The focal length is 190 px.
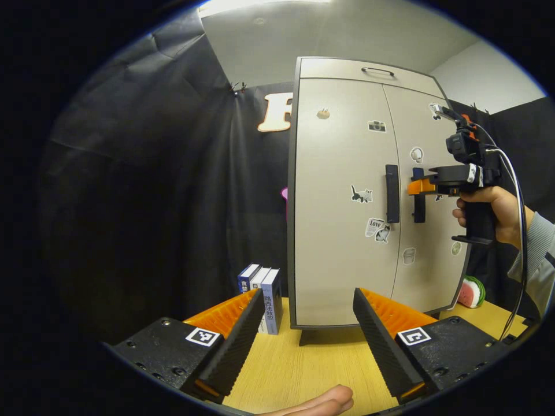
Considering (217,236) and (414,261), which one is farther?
(217,236)

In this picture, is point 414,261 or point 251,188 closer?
point 414,261

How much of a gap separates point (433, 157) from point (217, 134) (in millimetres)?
908

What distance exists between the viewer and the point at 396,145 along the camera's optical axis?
1.191ft

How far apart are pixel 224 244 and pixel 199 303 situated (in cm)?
36.9

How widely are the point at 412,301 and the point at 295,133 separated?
1.978 ft

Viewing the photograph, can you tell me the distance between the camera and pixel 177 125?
49.7 cm

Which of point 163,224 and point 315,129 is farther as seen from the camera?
point 163,224

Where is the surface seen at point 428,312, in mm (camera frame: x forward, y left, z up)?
(331, -439, -372)

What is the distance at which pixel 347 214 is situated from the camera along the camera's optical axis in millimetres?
388

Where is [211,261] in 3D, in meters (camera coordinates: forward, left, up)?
(0.782, 0.309, -0.272)

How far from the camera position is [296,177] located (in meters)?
0.410

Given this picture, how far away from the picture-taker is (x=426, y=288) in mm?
337

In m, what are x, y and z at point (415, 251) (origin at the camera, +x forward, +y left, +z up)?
(0.348, -0.334, -0.124)

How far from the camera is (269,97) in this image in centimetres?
91.0

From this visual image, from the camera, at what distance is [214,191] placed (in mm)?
842

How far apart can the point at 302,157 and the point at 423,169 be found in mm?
306

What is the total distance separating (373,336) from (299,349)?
21.35 inches

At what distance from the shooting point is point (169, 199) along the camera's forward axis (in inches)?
21.01

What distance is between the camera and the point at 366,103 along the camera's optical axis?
38.1 cm

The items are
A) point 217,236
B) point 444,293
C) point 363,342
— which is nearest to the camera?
point 444,293

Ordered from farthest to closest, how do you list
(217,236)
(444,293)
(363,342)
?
1. (217,236)
2. (363,342)
3. (444,293)

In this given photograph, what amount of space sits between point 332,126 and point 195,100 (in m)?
0.549
